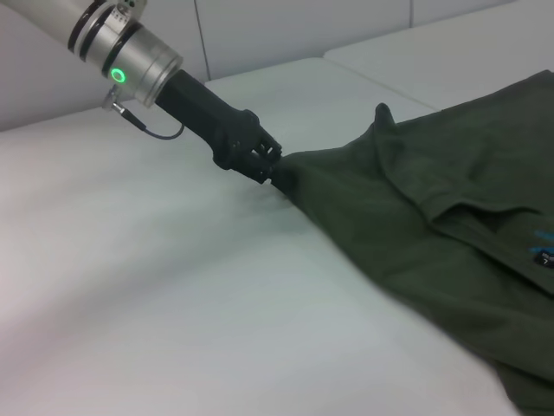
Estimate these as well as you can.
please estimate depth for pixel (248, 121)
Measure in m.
0.46

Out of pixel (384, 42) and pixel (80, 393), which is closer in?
pixel (80, 393)

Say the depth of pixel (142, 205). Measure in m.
0.54

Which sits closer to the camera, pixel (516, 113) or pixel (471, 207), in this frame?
pixel (471, 207)

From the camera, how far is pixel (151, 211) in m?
0.53

